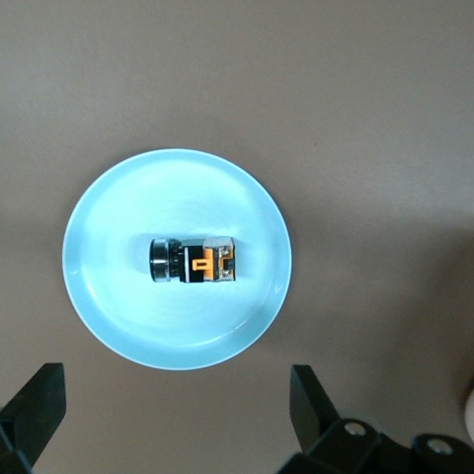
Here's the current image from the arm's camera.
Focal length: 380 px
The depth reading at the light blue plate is 314 mm.
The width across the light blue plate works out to 185 mm.
